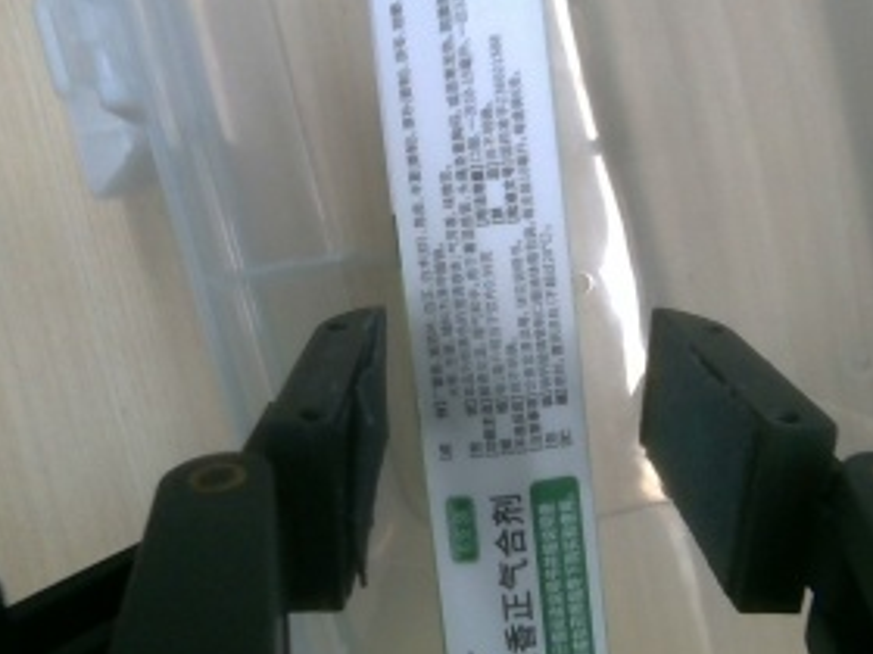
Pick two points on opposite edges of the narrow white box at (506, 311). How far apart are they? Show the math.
True size: about 2.7 cm
Opposite edges: (409, 322), (576, 304)
Size in pixels = sqrt((576 - 409)^2 + (322 - 304)^2) = 168 px
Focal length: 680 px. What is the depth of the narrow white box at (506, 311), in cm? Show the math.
Distance from the camera = focal length * true size / size in pixels = 680 * 2.7 / 168 = 10.9 cm
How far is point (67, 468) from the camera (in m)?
0.210
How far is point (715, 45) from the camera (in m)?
0.201
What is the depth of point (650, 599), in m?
0.221
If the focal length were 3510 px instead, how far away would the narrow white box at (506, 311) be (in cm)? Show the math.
Distance from the camera = focal length * true size / size in pixels = 3510 * 2.7 / 168 = 56.4 cm
